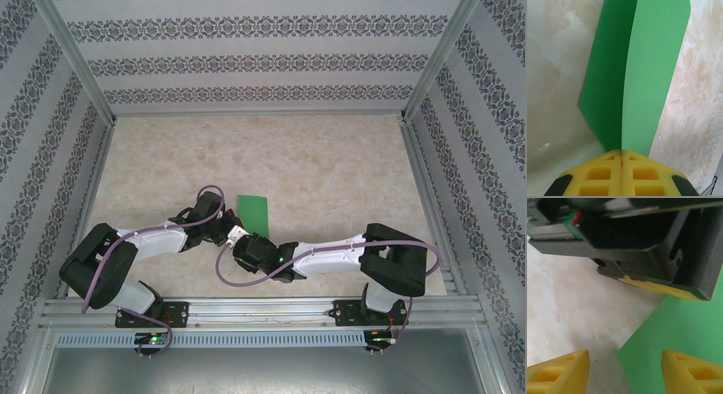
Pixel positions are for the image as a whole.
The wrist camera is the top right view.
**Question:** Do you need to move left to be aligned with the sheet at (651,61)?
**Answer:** no

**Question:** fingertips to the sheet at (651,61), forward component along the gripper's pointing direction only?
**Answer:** ~0.047 m

